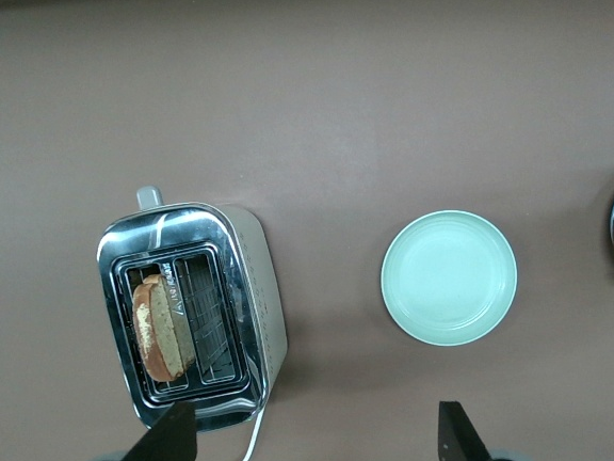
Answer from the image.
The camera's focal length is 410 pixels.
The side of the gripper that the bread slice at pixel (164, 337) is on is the left.
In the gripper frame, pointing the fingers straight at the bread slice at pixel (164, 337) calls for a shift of 167 mm left and 41 mm down.
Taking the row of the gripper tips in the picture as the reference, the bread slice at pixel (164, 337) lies above it.
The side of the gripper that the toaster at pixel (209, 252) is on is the left.
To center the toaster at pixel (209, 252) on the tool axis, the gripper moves 131 mm left and 41 mm up.
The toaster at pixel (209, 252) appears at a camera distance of 430 mm.
